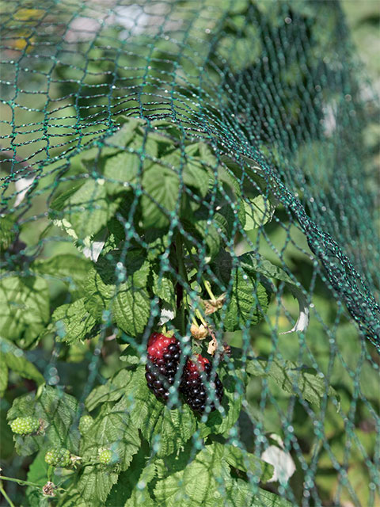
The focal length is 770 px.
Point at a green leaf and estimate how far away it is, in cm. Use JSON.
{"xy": [112, 440], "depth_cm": 36.5}
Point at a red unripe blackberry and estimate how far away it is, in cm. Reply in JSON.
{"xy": [161, 364], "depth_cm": 34.7}
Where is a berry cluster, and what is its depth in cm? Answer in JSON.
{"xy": [168, 371], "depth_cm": 34.7}
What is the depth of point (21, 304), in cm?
41.0
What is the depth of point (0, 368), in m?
0.402
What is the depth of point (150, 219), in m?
0.321
